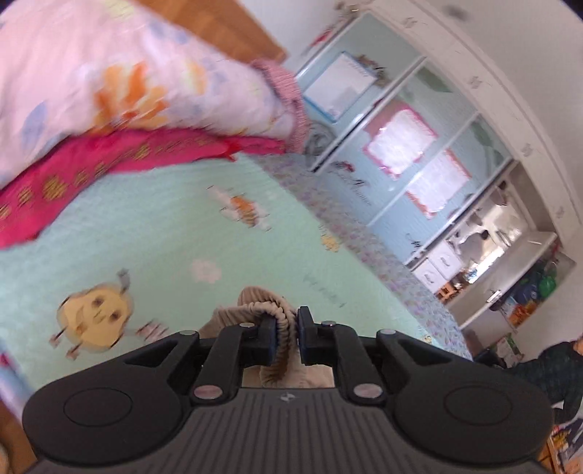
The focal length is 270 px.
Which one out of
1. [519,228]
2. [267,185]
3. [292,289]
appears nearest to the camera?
[292,289]

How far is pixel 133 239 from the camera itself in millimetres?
334

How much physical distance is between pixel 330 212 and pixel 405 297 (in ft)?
1.656

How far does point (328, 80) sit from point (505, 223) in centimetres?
249.8

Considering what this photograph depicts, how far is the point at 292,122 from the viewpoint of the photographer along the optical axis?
3.883 ft

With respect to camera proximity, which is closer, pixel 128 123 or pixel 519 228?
pixel 128 123

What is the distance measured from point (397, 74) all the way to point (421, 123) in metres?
0.486

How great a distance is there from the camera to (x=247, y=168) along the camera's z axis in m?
0.839

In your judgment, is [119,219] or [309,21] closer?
[119,219]

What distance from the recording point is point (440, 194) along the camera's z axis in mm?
2151

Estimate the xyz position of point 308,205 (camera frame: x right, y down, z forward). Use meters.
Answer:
(0.082, -0.160, 1.031)

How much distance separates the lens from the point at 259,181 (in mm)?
833

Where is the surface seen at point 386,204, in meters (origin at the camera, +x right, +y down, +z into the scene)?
(0.895, -0.387, 2.311)

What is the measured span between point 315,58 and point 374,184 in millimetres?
1282

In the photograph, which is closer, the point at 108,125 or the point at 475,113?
the point at 108,125

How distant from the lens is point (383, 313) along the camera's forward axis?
76.0 cm

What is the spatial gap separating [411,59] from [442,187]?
120.9 cm

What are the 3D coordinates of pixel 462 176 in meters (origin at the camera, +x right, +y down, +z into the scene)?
(1.606, -0.648, 2.034)

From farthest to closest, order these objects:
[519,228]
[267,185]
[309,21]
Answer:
[519,228] > [309,21] > [267,185]

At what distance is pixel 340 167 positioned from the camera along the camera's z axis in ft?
7.570

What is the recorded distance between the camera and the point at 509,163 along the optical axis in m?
1.833

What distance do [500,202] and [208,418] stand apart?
3.080 m

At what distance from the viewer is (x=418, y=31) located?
5.312 ft
